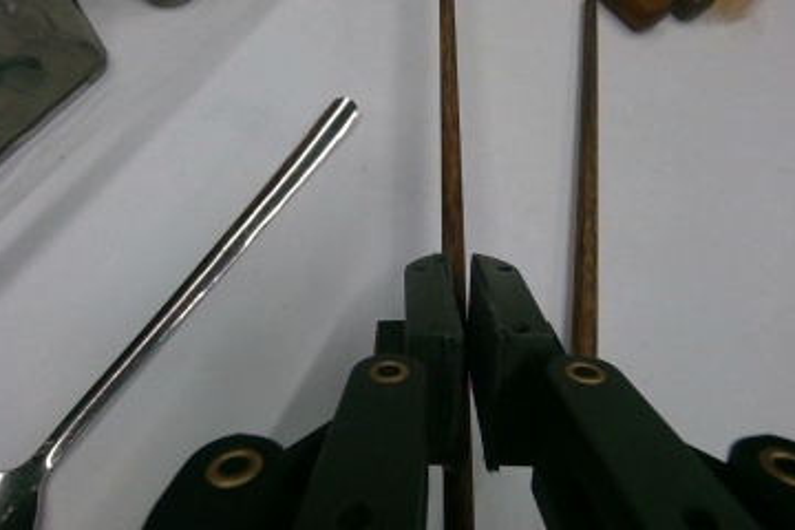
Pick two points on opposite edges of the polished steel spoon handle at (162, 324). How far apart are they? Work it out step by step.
Physical size ~ 13.4 cm
Edges: (44, 464), (352, 103)
Size in the image = sqrt((352 - 44)**2 + (464 - 103)**2) = 475 px
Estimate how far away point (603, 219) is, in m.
0.157
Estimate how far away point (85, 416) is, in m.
0.115
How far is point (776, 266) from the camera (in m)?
0.154
